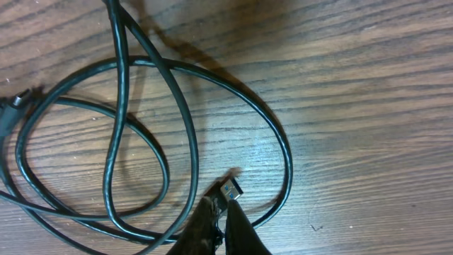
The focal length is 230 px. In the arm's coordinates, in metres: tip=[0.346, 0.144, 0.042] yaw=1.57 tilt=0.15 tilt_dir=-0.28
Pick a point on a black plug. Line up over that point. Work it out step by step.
Black plug: pixel (16, 105)
Spot straight below the gripper: (228, 141)
Gap right in the image ≈ -0.116 m
Gap up in the image ≈ 0.023 m
Image right, in the arm's axes = (cos(yaw), sin(yaw)) = (cos(1.57), sin(1.57)) = (0.001, 1.000)
Image up, in the arm's axes = (-sin(yaw), cos(yaw)) = (-1.000, 0.001)
Move = gap right × image right + gap up × image up = -0.116 × (0.001, 1.000) + 0.023 × (-1.000, 0.001) = (-0.023, -0.116) m
Goal = tip + move = (0.346, 0.144) + (-0.023, -0.116) = (0.323, 0.028) m
Length of the move = √((-0.023)² + (-0.116)²) = 0.118 m
Already lined up (within 0.02 m)? 0.118 ≥ 0.02, so no
